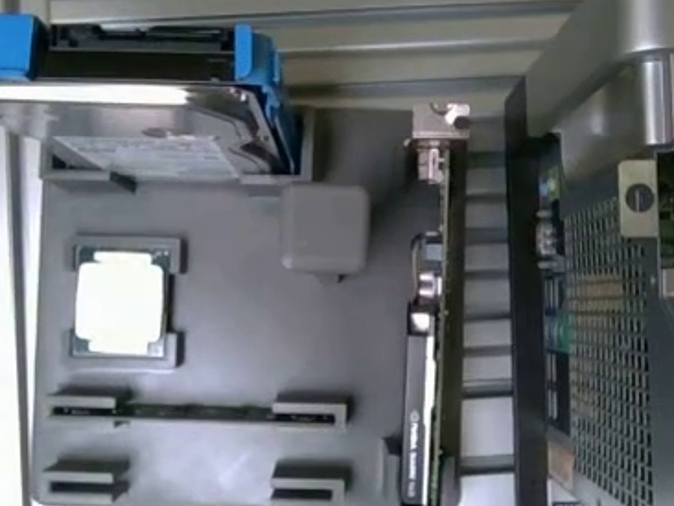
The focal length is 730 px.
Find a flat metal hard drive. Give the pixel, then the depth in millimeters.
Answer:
(133,129), 265 millimeters

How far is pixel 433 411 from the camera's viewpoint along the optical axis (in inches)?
11.37

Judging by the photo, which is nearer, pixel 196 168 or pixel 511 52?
pixel 196 168

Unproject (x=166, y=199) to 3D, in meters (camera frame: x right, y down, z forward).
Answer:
(-0.088, -0.027, 0.376)

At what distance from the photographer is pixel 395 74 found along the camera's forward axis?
1.255ft

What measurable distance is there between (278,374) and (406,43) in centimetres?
18.5

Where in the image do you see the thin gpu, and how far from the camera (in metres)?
(422, 361), 0.288 metres

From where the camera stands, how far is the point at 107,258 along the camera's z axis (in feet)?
1.19

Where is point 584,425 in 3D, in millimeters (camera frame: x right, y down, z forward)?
(102, 71, 294)

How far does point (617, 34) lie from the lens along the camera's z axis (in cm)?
21.7

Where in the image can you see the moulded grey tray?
(231, 350)

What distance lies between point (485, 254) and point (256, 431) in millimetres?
147

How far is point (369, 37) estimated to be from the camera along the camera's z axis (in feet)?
1.26

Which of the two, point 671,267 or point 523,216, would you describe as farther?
point 523,216

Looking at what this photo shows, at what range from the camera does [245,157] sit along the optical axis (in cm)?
30.7

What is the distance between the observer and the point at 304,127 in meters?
0.34

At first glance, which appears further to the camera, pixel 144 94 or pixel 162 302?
pixel 162 302

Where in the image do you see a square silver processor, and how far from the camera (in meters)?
(120,300), 0.359 meters

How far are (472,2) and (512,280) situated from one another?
149 mm

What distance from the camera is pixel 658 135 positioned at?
21.6 cm

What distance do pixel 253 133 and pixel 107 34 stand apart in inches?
2.51
